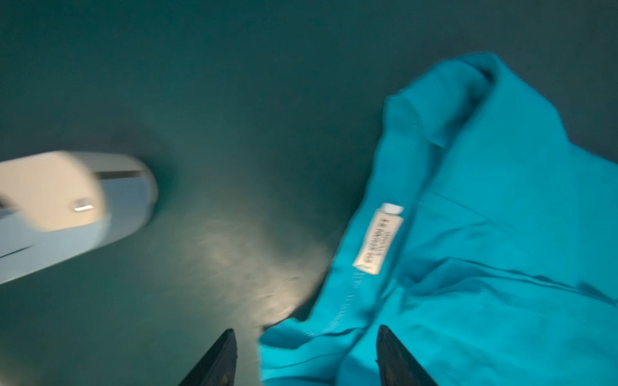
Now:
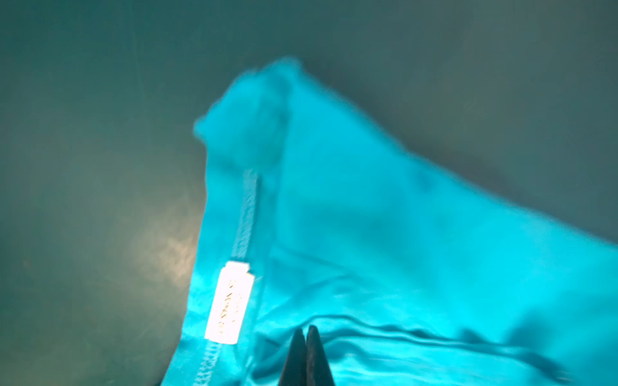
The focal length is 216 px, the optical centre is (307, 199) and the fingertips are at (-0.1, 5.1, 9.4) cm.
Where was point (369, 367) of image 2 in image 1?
[502, 302]
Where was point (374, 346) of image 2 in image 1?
[503, 285]
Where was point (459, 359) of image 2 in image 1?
[580, 303]
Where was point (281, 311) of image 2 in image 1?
[420, 250]
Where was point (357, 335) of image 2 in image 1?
[486, 276]
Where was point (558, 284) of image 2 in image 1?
out of view
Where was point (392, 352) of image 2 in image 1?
[519, 291]
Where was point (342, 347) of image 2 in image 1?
[475, 284]
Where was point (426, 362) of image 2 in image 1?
[551, 302]
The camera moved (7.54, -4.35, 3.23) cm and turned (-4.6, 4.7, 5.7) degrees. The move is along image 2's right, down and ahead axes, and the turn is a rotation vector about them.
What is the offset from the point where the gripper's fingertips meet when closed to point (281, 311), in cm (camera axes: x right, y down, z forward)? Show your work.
Match in image 1: (420, 250)
Lens distortion: small
Corrected for the turn = (420, 250) rotated by (4.6, -4.7, -5.7) degrees = (400, 220)
Parallax in x = 400 − 281 = 119 px
Pixels from centre = 400 − 307 = 93 px
Depth = (focal length × move right − pixels from centre × move ahead) / parallax = (216 × 7.54 − 93 × 3.23) / 119 = (1628.64 − 300.39) / 119 = 1328.25 / 119 = 11.2 cm
Right of the camera ≈ -1.3 cm
Down from the camera ≈ 5.4 cm
From the fingertips = (right, down, depth) − fingertips = (-1.3, 5.4, 11.2) − (-0.1, 5.1, 9.4) = (-1.2, 0.3, 1.8) cm
Would the fingertips close on that exact spot? maybe
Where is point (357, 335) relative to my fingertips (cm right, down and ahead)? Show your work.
Match in image 1: (486, 276)
Lens distortion: small
Corrected for the turn = (486, 276) rotated by (4.6, -4.7, -5.7) degrees = (460, 237)
Parallax in x = 460 − 357 = 103 px
Pixels from centre = 460 − 307 = 153 px
Depth = (focal length × move right − pixels from centre × move ahead) / parallax = (216 × 7.54 − 153 × 3.23) / 103 = (1628.64 − 494.19) / 103 = 1134.45 / 103 = 11.0 cm
Right of the camera ≈ 2.5 cm
Down from the camera ≈ 6.4 cm
From the fingertips = (right, down, depth) − fingertips = (2.5, 6.4, 11.0) − (-0.1, 5.1, 9.4) = (2.6, 1.3, 1.6) cm
Would the fingertips close on that exact spot? no
